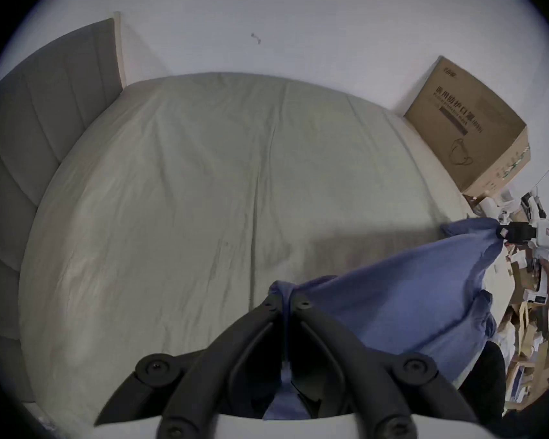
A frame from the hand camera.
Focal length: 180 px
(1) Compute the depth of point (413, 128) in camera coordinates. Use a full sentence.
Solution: In this image, the depth of point (413, 128) is roughly 735 mm.
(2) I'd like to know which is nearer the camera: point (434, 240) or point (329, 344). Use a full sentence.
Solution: Between point (434, 240) and point (329, 344), the one more in the foreground is point (329, 344).
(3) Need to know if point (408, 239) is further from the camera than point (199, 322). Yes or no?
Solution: yes
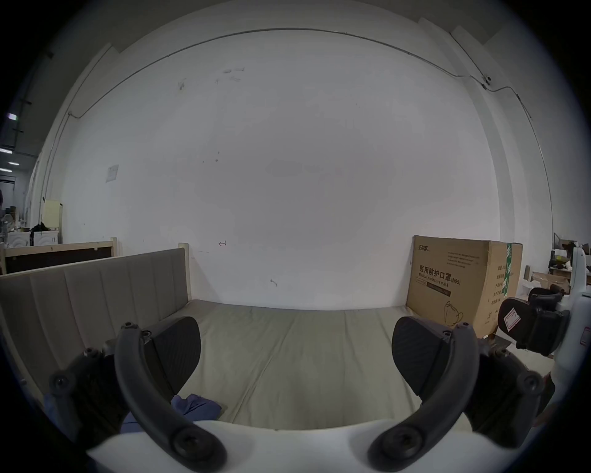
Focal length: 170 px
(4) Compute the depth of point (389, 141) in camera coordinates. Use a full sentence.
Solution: In this image, the depth of point (389, 141) is roughly 994 mm.
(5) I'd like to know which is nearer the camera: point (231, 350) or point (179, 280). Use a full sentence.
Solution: Between point (231, 350) and point (179, 280), the one more in the foreground is point (231, 350).
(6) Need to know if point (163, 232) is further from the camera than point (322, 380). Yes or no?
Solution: yes
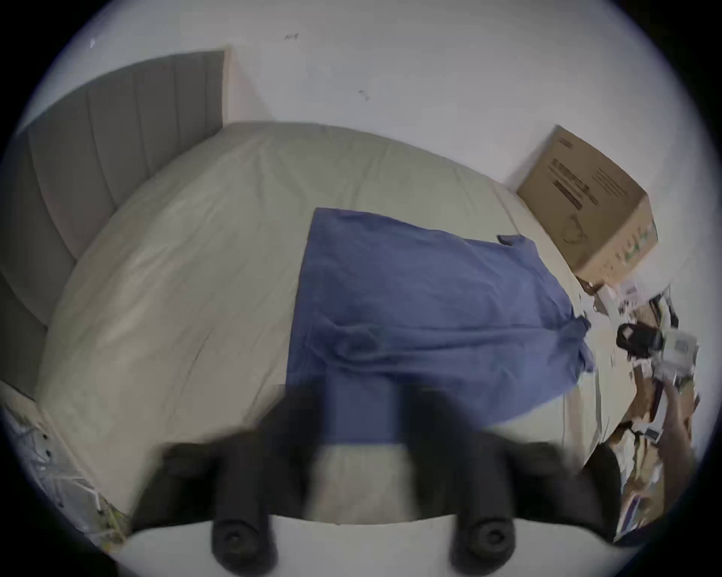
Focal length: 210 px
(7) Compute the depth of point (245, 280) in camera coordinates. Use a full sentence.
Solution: In this image, the depth of point (245, 280) is roughly 246 mm.
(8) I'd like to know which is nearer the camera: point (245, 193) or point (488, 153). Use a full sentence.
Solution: Between point (245, 193) and point (488, 153), the one more in the foreground is point (245, 193).
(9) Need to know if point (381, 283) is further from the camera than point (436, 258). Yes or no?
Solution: no
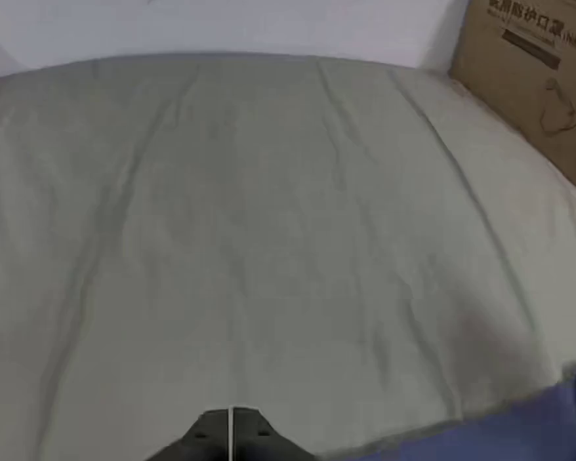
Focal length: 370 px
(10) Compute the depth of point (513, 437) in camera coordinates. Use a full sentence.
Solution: In this image, the depth of point (513, 437) is roughly 263 mm.
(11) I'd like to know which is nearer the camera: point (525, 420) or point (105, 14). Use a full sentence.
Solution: Between point (525, 420) and point (105, 14), the one more in the foreground is point (525, 420).
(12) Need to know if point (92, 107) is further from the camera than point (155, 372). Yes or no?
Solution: yes
